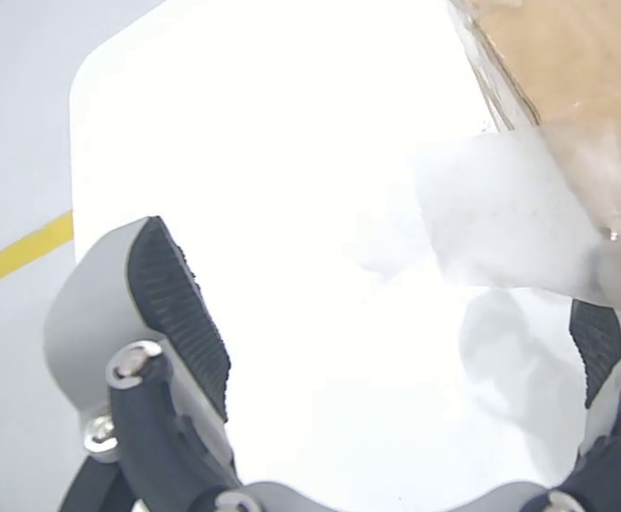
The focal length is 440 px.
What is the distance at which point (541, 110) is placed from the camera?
0.11 metres

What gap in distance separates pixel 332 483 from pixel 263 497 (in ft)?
0.86

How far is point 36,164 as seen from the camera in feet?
5.51

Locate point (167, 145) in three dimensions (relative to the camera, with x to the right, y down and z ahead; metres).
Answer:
(-0.131, -0.102, 0.429)

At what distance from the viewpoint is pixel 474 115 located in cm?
28.1

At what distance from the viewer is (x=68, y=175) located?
1575 mm

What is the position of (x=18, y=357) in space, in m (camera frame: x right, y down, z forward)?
(-0.920, 0.322, 1.572)

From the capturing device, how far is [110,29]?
158.9cm

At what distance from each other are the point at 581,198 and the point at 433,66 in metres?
0.24

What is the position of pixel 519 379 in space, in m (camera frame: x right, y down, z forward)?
(0.123, 0.075, 0.248)

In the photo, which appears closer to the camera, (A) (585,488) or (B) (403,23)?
(A) (585,488)

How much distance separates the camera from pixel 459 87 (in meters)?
0.29

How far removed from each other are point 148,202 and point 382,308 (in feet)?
0.82

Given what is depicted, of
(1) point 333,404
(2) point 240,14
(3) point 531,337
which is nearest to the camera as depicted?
(3) point 531,337

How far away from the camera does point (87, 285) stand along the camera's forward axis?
104 mm

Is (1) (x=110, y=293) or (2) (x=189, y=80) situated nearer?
(1) (x=110, y=293)

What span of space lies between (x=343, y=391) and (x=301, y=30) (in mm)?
291

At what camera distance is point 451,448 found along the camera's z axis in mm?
264

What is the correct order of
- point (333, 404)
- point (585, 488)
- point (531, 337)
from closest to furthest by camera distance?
point (585, 488) < point (531, 337) < point (333, 404)

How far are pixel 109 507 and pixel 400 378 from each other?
220mm

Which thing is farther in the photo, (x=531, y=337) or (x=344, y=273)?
(x=344, y=273)

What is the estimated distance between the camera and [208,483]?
75 mm

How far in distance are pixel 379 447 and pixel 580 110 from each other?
0.25 metres
